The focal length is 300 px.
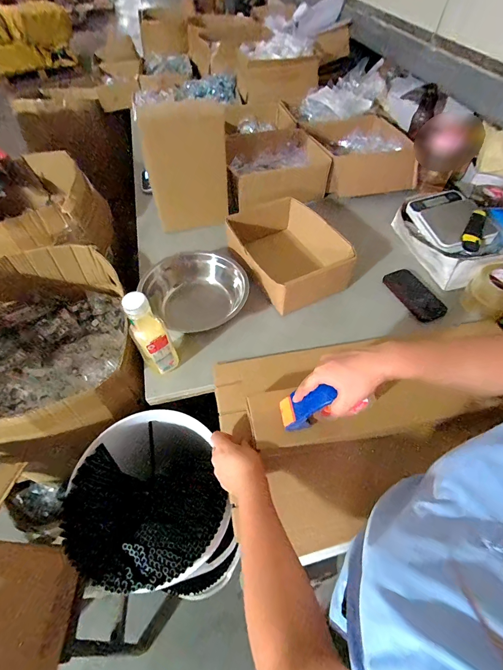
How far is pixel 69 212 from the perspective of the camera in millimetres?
860

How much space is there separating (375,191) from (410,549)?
1058 mm

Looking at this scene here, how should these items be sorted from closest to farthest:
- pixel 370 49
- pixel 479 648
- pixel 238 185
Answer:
pixel 479 648
pixel 238 185
pixel 370 49

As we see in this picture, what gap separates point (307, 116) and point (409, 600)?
5.064 feet

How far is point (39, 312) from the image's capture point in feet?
2.884

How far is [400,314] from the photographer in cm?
75.7

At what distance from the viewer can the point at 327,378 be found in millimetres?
429

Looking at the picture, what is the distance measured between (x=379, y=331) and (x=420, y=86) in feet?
3.289

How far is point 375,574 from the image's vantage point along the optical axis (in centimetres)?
24.6

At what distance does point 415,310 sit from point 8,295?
3.503 feet

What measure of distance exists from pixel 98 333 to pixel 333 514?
77.5 centimetres

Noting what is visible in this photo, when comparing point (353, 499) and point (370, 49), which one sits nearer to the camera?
point (353, 499)

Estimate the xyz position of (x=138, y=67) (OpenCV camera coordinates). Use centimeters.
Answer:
(-63.0, -148.8, 169.6)

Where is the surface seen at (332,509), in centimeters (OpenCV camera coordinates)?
(13.3, 28.7, 50.0)

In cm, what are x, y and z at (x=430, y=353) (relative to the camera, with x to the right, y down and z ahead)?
(22.5, 2.4, 38.3)

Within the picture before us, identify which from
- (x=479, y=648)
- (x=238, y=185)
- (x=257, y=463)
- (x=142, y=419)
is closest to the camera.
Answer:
(x=479, y=648)

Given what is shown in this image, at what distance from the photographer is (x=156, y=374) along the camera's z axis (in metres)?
0.627

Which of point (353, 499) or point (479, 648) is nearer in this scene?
point (479, 648)

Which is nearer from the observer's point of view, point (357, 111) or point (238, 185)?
point (238, 185)

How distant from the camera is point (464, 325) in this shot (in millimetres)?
726

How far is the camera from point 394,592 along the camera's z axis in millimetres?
219

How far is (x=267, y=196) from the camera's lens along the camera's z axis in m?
1.001

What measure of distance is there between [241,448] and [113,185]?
6.176ft
